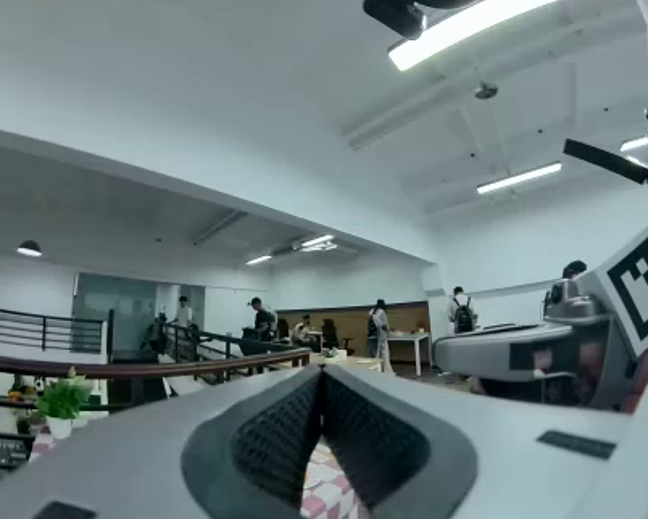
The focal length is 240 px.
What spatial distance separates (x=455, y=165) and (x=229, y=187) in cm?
356.9

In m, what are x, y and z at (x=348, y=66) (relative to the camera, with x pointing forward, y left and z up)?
(2.066, -0.271, 1.974)

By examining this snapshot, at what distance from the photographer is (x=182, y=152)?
4.782 feet

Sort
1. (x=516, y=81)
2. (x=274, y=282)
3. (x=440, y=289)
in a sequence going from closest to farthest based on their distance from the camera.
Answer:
1. (x=516, y=81)
2. (x=440, y=289)
3. (x=274, y=282)

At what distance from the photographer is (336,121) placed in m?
2.808

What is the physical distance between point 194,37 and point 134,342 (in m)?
6.506

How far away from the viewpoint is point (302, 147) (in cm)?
237.7

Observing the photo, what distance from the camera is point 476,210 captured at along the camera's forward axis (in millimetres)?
4320

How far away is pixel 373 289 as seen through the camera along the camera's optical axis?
5.643 meters

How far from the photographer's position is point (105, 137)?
107.2 cm

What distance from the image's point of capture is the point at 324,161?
2.606 m

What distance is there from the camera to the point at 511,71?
1.728 meters

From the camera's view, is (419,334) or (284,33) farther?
(419,334)

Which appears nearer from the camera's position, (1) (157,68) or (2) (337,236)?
(1) (157,68)

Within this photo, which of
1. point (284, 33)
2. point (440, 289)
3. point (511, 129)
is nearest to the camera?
point (284, 33)

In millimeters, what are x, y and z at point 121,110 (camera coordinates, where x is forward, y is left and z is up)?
(1153, 1349, 980)

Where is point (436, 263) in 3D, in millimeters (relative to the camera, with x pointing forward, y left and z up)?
(4567, -2207, -96)

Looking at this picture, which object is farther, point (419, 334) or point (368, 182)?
point (419, 334)

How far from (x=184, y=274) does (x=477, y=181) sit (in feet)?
22.595

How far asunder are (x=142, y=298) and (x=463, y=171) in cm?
771.1

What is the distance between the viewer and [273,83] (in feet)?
7.258

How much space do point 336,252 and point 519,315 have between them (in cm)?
428.9

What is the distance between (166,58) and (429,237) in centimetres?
477.8
